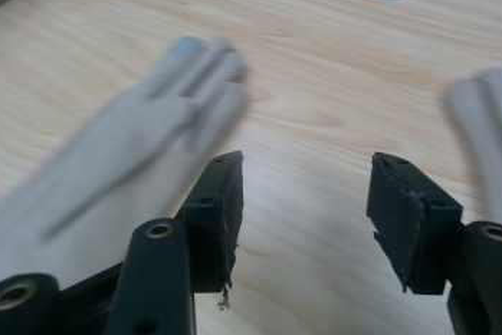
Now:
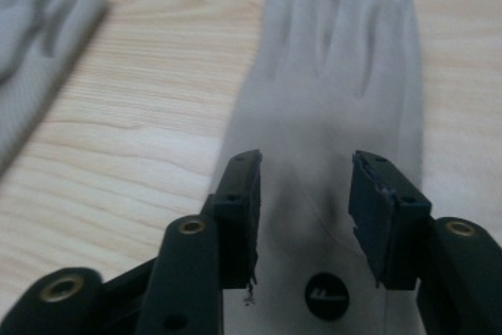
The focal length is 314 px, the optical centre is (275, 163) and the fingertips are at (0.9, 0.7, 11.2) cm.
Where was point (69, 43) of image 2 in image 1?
[210, 140]
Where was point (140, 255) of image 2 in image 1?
out of view
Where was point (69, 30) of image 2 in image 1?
[212, 127]
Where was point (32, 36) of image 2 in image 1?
[182, 130]
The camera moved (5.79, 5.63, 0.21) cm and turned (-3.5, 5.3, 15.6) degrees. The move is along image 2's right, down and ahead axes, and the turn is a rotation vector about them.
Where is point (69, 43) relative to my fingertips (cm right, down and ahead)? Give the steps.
Same point in image 1: (210, 140)
Lens distortion: small
Without the rotation = (210, 140) rotated by (3.5, -5.3, -15.6) degrees = (172, 143)
Shift in x = 172 - 69 = 103 px
Pixels from centre = 172 - 275 = -103 px
Depth = (focal length · move right - pixels from centre · move ahead) / shift = (314 · 5.79 - (-103) · 0.21) / 103 = (1818.06 - (-21.63)) / 103 = 1839.69 / 103 = 17.9 cm
Right of the camera ≈ -11.9 cm
Down from the camera ≈ -6.9 cm
Offset = (right, down, depth) - fingertips = (-11.9, -6.9, 17.9) - (0.9, 0.7, 11.2) = (-12.8, -7.6, 6.7) cm
Between the fingers? no
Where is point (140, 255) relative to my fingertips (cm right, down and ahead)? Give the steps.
Same point in image 1: out of view, so can't triangulate
Estimated depth ≈ 12.6 cm
Right of the camera = (x - centre x) · depth / focal length = (140 - 275) · 12.6 / 314 = -5.4 cm
Down from the camera = (y - centre y) · depth / focal length = (255 - 163) · 12.6 / 314 = 3.7 cm
Offset = (right, down, depth) - fingertips = (-5.4, 3.7, 12.6) - (0.9, 0.7, 11.2) = (-6.3, 3.0, 1.4) cm
Between the fingers? no
